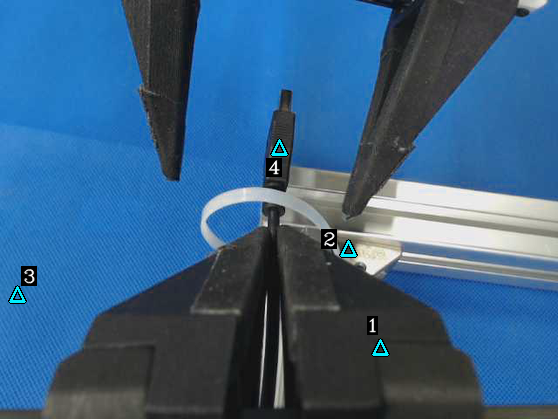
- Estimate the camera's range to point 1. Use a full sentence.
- From the lens, point 1 is about 81mm away.
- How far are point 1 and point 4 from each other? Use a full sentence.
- distance from point 1 to point 4 is roughly 94mm
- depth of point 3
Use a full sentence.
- Point 3 is at a depth of 222mm.
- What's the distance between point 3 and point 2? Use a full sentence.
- Point 3 and point 2 are 130mm apart.
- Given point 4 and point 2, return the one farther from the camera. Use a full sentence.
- Looking at point 4 and point 2, the one further back is point 2.
